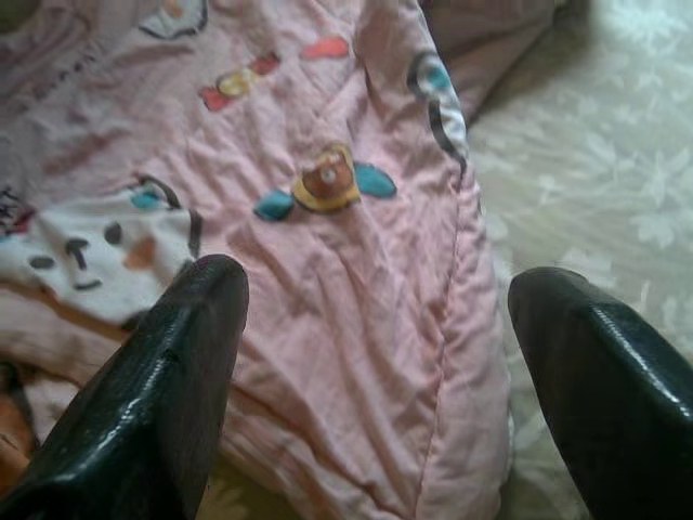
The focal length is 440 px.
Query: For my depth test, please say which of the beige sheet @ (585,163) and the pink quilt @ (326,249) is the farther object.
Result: The beige sheet, it's more distant.
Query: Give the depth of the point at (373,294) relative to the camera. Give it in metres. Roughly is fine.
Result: The depth is 0.32 m.
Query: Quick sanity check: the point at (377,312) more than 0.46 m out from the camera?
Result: No.
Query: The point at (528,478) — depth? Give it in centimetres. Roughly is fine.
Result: That's 28 cm.
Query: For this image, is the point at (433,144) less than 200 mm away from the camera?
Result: No.
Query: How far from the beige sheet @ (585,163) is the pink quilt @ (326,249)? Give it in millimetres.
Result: Somewhere around 270 mm.
